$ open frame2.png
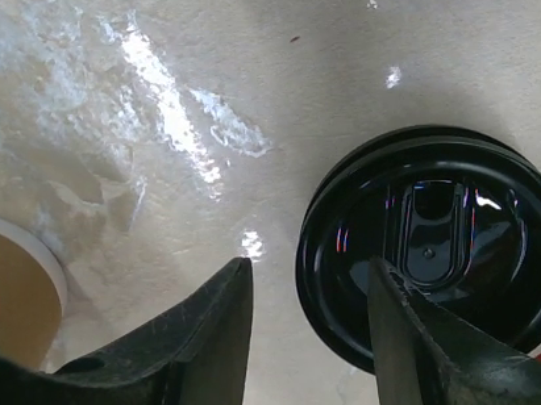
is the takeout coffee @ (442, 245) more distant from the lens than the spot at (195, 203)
No.
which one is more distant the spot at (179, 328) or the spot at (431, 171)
spot at (431, 171)
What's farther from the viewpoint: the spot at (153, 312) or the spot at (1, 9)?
spot at (153, 312)
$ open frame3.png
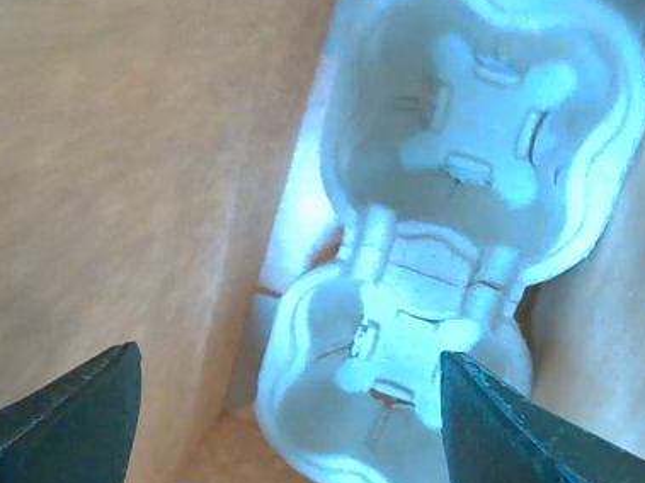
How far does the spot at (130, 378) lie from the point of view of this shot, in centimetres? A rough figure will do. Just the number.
14
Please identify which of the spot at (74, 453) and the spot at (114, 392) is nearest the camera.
spot at (74, 453)
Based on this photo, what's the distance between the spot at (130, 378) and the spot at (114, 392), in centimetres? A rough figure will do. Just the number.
1
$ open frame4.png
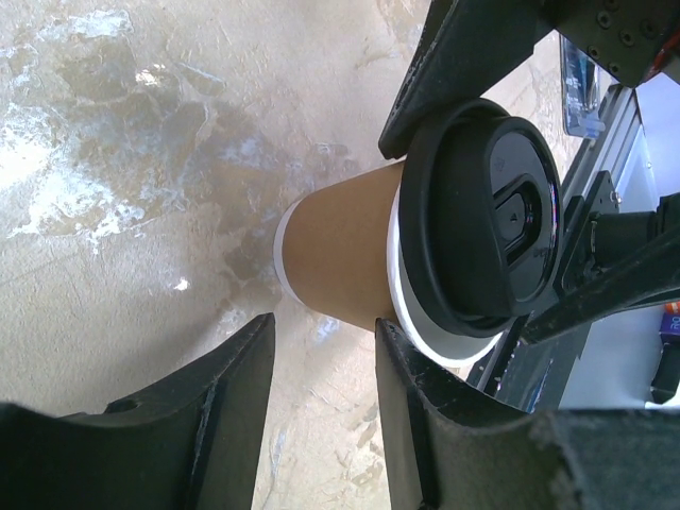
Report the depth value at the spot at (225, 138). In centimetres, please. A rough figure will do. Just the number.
19
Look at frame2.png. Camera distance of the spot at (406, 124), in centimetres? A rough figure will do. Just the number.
18
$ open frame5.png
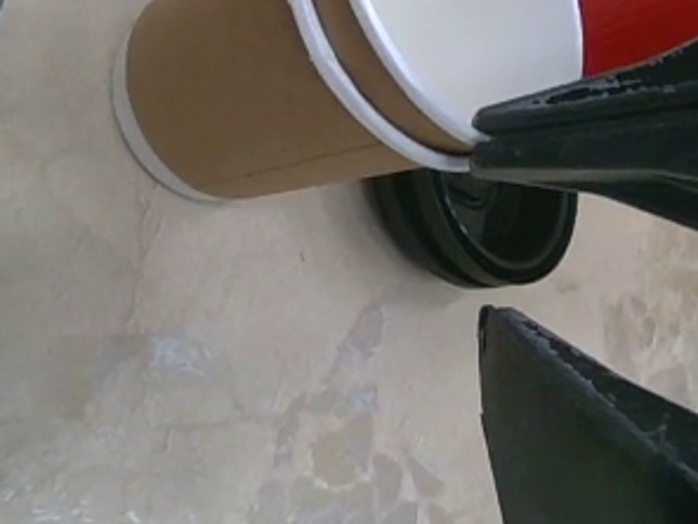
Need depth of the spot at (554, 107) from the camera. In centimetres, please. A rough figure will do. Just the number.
18
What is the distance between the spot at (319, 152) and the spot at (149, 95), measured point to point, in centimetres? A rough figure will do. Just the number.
6
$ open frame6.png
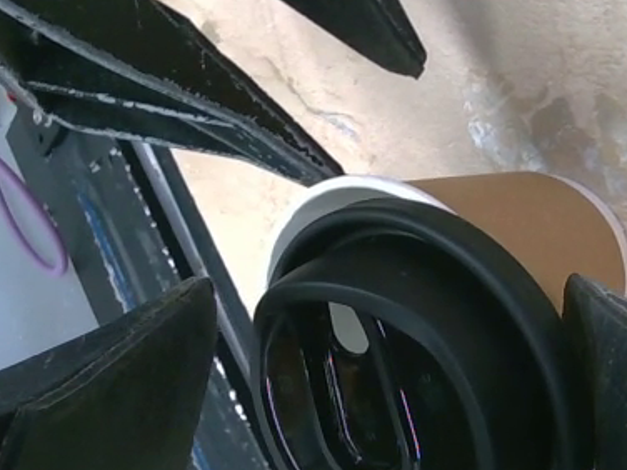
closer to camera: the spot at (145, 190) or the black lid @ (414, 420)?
black lid @ (414, 420)
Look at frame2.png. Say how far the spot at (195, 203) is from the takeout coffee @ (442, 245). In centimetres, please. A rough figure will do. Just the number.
9
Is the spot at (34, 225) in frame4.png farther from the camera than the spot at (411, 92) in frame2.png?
No.
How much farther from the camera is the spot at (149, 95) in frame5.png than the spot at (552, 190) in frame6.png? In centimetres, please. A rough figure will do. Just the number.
5
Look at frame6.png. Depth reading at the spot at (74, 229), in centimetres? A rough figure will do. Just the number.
46
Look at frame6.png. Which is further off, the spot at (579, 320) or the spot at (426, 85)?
spot at (426, 85)
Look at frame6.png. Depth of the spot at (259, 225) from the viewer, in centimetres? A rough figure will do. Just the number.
33
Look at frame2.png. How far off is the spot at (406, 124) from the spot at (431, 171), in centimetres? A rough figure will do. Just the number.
3
